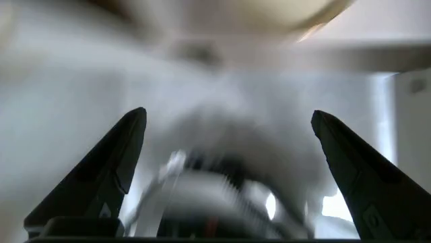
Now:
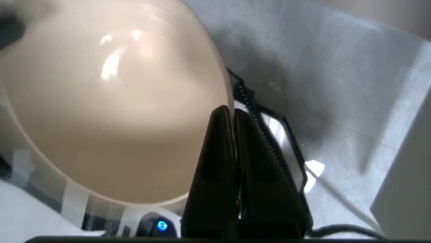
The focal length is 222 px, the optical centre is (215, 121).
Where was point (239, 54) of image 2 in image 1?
[219, 127]
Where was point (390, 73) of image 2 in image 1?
[360, 106]
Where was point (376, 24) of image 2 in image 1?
[327, 70]
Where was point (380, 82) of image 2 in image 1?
[355, 117]
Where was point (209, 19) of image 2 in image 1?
[186, 105]
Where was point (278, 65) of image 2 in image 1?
[257, 127]
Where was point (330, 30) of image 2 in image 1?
[290, 85]
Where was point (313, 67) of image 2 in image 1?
[288, 121]
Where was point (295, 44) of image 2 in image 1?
[264, 106]
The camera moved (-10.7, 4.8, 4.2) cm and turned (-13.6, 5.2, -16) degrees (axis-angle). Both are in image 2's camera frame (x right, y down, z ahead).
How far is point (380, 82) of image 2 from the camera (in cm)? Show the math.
Same point in image 1: (355, 117)
Lens distortion: small
With the camera's turn undone = (355, 117) rotated by (13.6, -5.2, 16) degrees = (333, 101)
Shift in x = 333 - 380 = -47 px
Pixels from centre = 333 - 215 = 118 px
Depth = (focal length · move right - pixels from centre · move ahead) / shift = (222 · (-10.7) - 118 · 4.2) / (-47) = (-2375.4 - 495.6) / (-47) = -2871 / (-47) = 61.1 cm
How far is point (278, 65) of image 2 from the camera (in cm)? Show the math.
Same point in image 1: (257, 127)
Lens distortion: small
With the camera's turn undone = (257, 127) rotated by (13.6, -5.2, 16) degrees = (241, 83)
Shift in x = 241 - 278 = -37 px
Pixels from centre = 241 - 215 = 26 px
Depth = (focal length · move right - pixels from centre · move ahead) / shift = (222 · (-10.7) - 26 · 4.2) / (-37) = (-2375.4 - 109.2) / (-37) = -2484.6 / (-37) = 67.2 cm
